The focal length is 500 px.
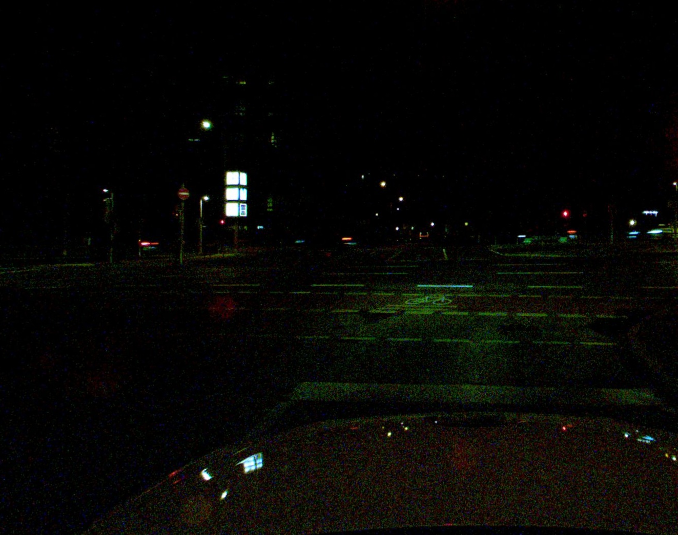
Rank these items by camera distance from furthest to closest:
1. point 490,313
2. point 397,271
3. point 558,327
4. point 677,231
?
1. point 677,231
2. point 397,271
3. point 490,313
4. point 558,327

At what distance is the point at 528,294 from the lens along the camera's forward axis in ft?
35.8

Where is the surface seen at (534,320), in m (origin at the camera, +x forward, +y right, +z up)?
(8.04, 3.28, -0.92)

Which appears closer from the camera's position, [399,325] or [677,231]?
[399,325]

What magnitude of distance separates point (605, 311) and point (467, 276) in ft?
23.0

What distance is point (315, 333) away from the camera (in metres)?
7.77

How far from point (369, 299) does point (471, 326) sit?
11.9ft

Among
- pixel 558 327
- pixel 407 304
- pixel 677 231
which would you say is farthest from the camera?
pixel 677 231

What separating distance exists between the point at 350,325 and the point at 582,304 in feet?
15.8

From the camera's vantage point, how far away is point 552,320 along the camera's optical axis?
7893 millimetres

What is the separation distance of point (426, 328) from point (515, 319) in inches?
62.4

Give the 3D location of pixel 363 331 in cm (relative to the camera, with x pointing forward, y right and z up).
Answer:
(777, 38, -96)

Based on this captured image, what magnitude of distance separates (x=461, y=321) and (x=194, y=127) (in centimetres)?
6222

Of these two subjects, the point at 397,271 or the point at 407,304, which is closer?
the point at 407,304

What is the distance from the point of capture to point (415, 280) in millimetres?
14919

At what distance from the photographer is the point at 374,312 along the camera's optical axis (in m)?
9.38

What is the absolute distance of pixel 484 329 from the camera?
7.48 m

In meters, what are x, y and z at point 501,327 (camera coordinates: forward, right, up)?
(7.56, 2.52, -0.97)

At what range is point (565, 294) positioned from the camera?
10.8 metres

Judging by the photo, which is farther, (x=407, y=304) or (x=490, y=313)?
(x=407, y=304)

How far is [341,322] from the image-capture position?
28.1ft

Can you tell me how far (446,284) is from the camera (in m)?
13.5

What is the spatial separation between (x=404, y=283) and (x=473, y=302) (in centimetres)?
397
